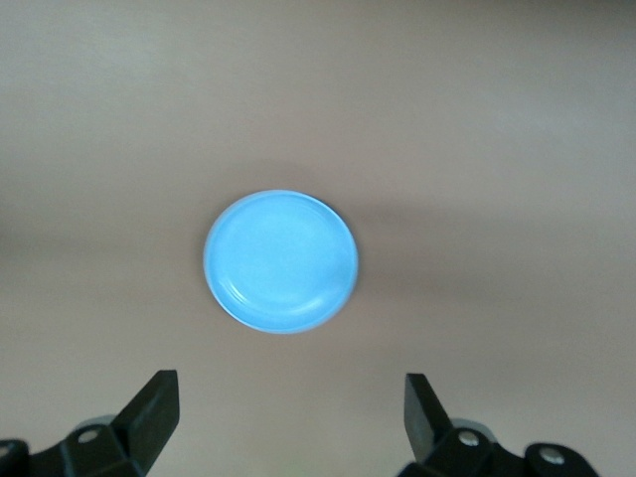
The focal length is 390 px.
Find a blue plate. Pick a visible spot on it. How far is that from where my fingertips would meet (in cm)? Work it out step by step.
Where the fingertips would meet: at (295, 380), depth: about 16.4 cm
Blue plate: at (281, 253), depth: about 52.1 cm
Forward = object depth - fingertip depth = 52.1 - 16.4 = 35.7 cm
Right of the fingertips: about -4.2 cm
Down from the fingertips: about -4.1 cm
Total distance = sqrt(forward^2 + right^2 + down^2) = sqrt(35.7^2 + (-4.2)^2 + (-4.1)^2) = 36.2 cm
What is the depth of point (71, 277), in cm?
51.6
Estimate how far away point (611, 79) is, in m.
0.493
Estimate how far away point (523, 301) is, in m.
0.574
